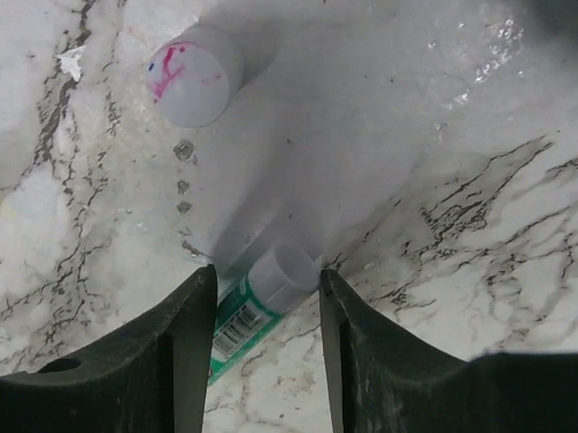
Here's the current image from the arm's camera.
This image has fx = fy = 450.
The distance from the camera to point <231, 370> comes out to 18.1 centimeters.
Point <317, 301> sits 15.9 centimeters from the camera.
Point <244, 353> and point <206, 98> sit about 9.2 centimeters from each other.
